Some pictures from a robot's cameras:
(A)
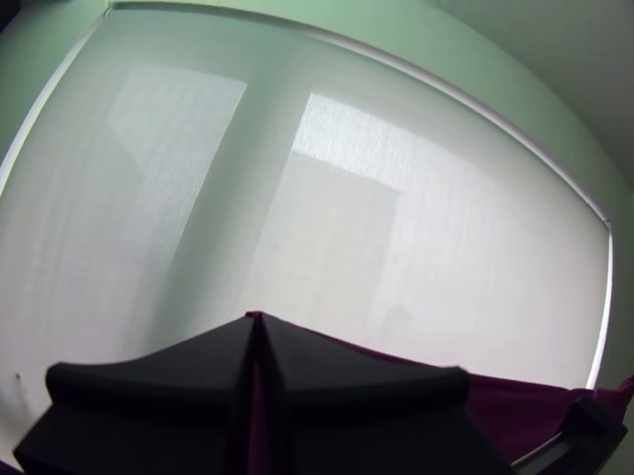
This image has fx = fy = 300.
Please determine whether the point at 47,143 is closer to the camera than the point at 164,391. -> No
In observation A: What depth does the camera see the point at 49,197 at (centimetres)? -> 42.3cm
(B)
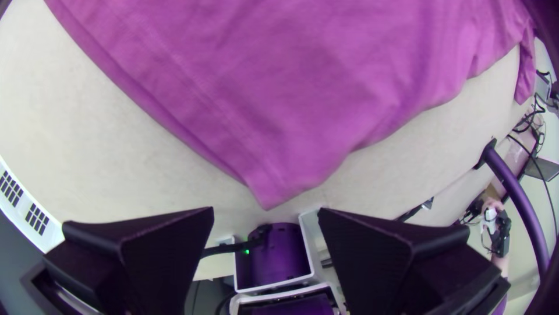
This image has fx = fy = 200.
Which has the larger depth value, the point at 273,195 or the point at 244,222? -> The point at 244,222
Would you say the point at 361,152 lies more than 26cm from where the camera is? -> No
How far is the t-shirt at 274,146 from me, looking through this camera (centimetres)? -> 11.2cm
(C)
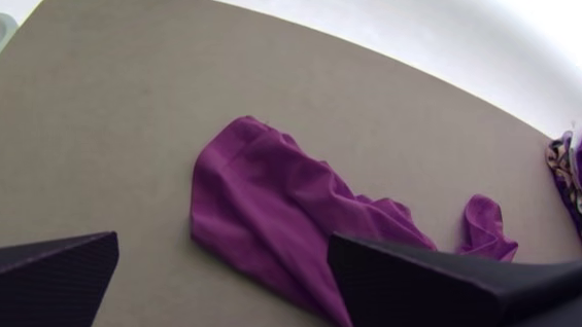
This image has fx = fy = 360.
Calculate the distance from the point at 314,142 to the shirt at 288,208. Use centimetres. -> 9.4cm
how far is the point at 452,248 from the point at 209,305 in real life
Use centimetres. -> 27.6cm
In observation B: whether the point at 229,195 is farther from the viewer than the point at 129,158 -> Yes
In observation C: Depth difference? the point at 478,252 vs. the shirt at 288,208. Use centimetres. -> 5.1cm
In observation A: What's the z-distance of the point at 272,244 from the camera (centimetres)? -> 51.0cm
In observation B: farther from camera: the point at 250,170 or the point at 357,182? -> The point at 357,182
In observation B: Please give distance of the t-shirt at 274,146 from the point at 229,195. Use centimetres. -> 5.4cm
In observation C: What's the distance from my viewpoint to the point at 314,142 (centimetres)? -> 37.1cm
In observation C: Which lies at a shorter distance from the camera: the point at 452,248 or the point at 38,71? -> The point at 38,71
